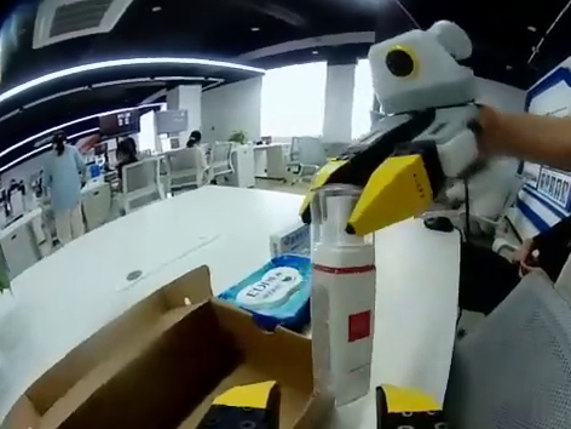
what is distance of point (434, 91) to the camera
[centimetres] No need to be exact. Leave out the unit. 14
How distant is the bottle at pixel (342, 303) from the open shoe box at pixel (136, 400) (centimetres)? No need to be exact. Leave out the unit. 22
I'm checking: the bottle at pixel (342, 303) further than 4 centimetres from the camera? Yes
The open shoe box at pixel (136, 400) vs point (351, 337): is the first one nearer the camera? No
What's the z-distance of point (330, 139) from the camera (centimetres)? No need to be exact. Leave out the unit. 452
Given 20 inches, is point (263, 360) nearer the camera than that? Yes
